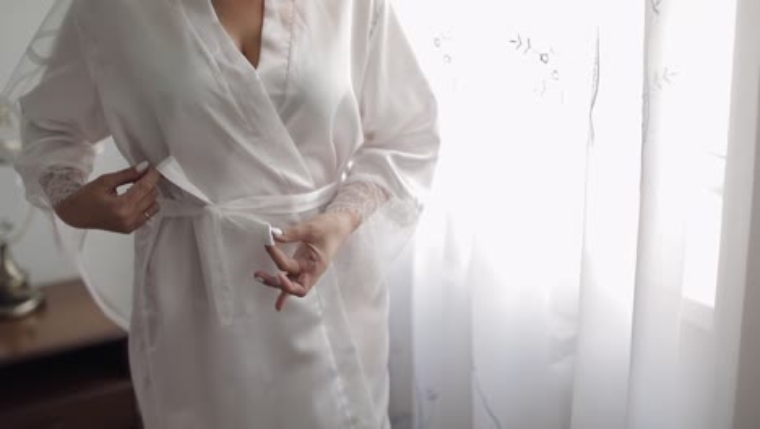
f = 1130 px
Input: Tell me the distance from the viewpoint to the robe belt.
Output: 1.61 m.
